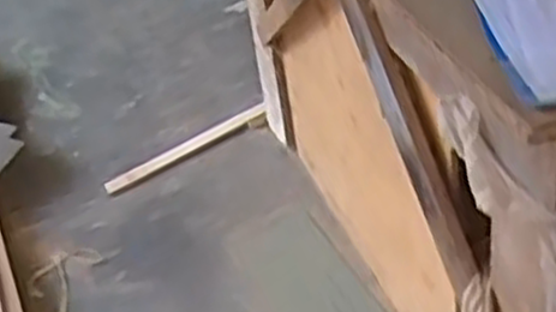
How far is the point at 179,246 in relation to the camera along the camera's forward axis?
185.6 centimetres

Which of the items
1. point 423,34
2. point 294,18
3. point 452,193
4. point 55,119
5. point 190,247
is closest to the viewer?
point 423,34

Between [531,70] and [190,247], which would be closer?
[531,70]

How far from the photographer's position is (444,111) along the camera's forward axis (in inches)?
40.63

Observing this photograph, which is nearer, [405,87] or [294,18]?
[405,87]

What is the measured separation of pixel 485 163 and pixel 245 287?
0.856 metres

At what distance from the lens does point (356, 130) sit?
1.473 m

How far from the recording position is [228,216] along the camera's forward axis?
6.198ft

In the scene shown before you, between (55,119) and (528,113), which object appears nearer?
(528,113)

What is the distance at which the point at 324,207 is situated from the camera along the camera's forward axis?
6.089ft

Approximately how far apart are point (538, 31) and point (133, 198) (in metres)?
1.200

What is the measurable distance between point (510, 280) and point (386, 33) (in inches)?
13.31

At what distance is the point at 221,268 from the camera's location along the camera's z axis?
1811mm

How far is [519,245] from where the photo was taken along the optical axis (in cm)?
102.1

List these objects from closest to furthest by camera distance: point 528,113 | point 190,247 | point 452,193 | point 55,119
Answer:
point 528,113 < point 452,193 < point 190,247 < point 55,119

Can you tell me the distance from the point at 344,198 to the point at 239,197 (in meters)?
0.336

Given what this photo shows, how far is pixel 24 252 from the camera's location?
186.2 centimetres

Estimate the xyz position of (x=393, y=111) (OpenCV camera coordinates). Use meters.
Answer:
(0.149, -0.059, 1.202)

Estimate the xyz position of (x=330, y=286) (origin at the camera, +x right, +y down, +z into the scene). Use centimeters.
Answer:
(9.8, 24.4, 176.4)

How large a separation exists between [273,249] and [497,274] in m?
0.747

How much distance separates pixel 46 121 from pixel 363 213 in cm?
94.7

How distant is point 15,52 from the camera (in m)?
2.436

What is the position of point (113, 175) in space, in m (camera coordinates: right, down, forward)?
(-0.363, 0.044, 2.019)
